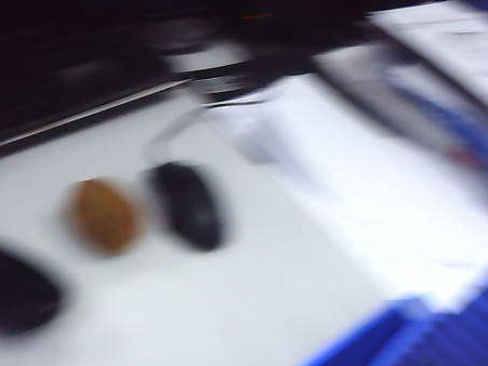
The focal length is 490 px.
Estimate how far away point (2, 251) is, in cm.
37.4
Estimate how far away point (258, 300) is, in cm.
44.8
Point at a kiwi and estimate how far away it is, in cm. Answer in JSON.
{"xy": [102, 214], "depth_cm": 40.8}
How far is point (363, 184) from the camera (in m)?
0.613
